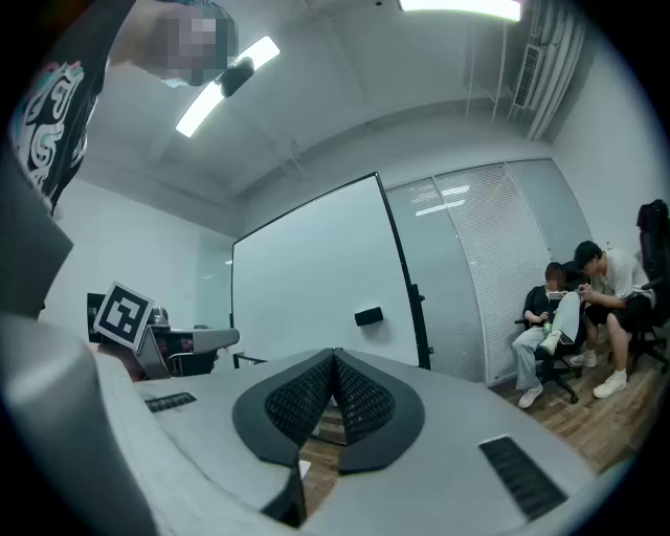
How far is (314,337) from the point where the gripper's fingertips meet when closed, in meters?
0.671

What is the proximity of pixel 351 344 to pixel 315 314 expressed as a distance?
0.217 metres

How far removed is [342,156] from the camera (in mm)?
2180

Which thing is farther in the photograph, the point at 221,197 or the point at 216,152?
the point at 221,197

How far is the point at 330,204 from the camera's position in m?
0.805

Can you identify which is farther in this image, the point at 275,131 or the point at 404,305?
the point at 275,131

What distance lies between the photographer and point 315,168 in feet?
7.702

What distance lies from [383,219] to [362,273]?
10.10 inches

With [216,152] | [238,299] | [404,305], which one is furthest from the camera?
[216,152]

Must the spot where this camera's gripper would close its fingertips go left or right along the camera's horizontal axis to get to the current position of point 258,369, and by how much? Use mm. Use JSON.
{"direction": "left", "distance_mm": 35}

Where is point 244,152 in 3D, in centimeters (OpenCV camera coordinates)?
(-140.2, -176.7, 192.6)

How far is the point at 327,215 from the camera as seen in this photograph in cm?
80.1

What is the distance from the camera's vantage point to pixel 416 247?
5.282 ft

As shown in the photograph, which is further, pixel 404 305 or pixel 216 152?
pixel 216 152

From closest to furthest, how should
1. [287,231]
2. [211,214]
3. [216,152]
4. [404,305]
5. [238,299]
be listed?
[404,305], [287,231], [238,299], [216,152], [211,214]

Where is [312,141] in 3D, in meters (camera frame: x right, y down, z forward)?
(-0.348, -1.908, 2.033)

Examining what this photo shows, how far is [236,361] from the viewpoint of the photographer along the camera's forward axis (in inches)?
37.07

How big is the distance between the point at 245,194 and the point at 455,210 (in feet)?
11.365

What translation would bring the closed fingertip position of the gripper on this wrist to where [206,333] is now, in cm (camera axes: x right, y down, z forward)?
(-15.6, 3.2, 5.2)

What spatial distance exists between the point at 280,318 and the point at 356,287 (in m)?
0.471

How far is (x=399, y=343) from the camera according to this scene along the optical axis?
0.543m

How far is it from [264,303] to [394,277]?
2.451ft

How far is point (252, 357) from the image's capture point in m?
0.878

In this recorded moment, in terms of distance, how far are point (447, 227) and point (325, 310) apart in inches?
63.65

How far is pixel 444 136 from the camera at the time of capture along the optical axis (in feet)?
5.213

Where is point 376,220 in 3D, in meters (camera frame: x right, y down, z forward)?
(0.183, -0.206, 0.675)

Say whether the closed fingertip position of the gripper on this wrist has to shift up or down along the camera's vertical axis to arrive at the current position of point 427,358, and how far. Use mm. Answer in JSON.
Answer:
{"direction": "down", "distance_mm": 280}
